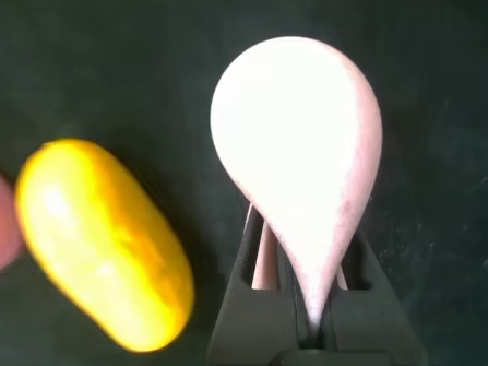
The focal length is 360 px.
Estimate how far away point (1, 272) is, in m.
0.22
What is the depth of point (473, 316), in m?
0.20
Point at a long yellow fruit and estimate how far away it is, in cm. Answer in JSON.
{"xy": [102, 245], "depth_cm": 15.9}
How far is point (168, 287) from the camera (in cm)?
17.8
